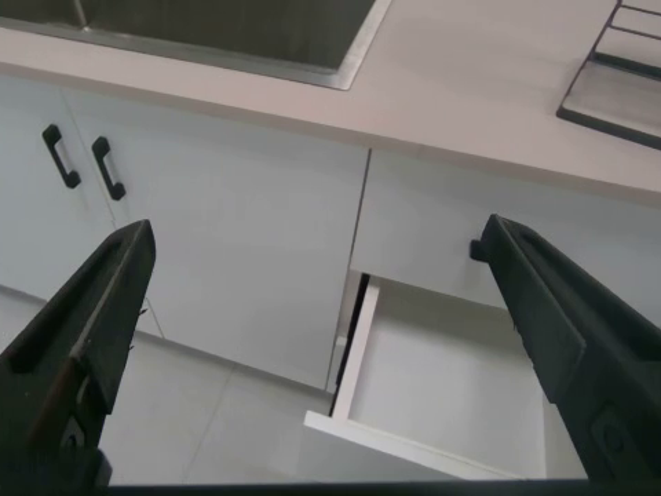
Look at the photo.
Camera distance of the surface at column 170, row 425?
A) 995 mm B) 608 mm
A
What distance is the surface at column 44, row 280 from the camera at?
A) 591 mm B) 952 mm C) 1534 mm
B
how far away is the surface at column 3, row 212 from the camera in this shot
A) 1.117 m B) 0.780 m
B
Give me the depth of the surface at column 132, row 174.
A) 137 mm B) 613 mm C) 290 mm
B
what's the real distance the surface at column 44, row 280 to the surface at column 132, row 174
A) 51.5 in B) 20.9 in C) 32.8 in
B
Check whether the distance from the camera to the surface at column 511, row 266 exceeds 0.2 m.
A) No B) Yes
A
